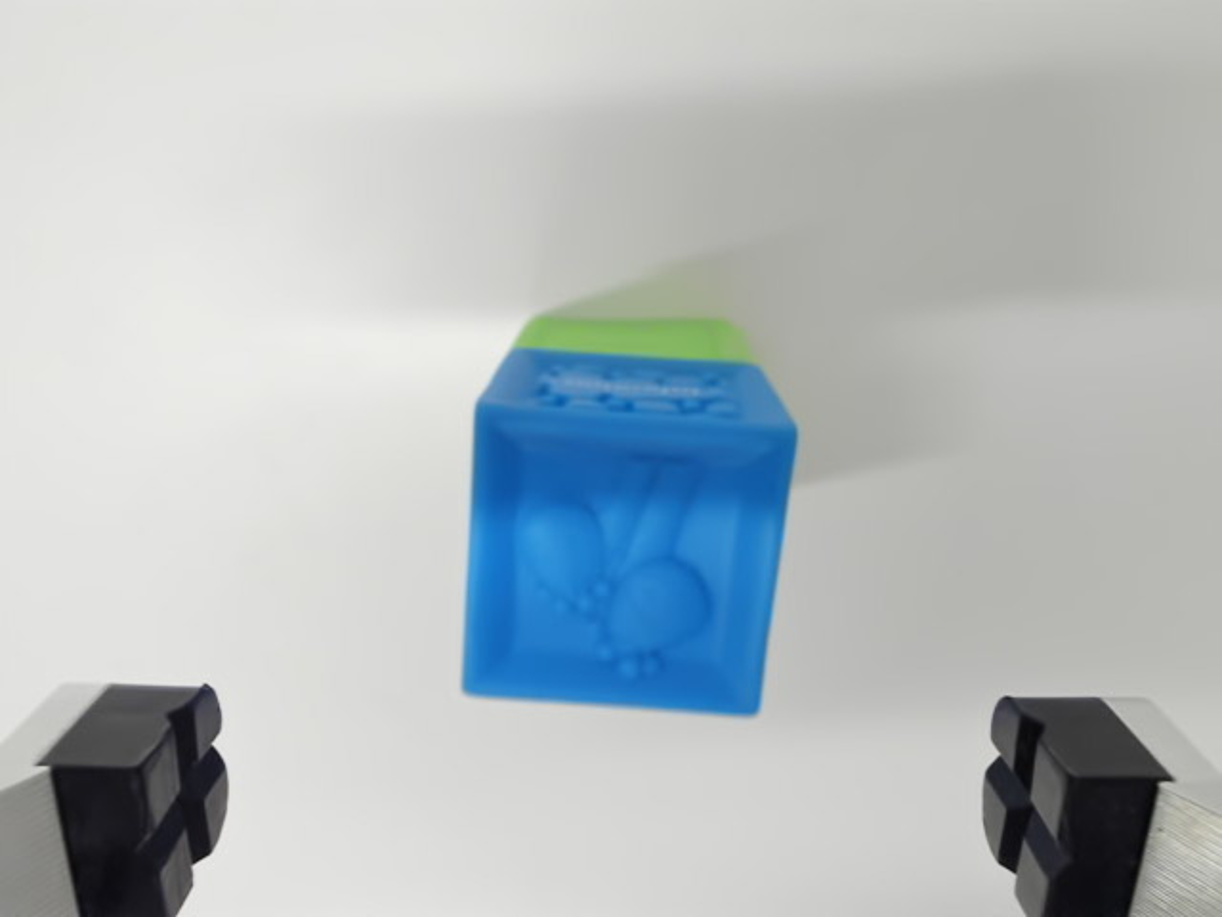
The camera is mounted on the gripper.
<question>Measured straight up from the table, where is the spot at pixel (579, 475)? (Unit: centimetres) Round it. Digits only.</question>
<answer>10</answer>
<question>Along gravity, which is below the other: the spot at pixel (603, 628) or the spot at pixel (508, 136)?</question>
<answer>spot at pixel (508, 136)</answer>
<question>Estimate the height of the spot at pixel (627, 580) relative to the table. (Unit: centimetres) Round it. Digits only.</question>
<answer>10</answer>
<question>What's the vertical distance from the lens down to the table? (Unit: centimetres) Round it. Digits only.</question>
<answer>26</answer>
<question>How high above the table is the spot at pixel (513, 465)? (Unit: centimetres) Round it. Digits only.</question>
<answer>10</answer>
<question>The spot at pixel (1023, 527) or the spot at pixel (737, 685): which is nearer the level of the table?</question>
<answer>spot at pixel (1023, 527)</answer>
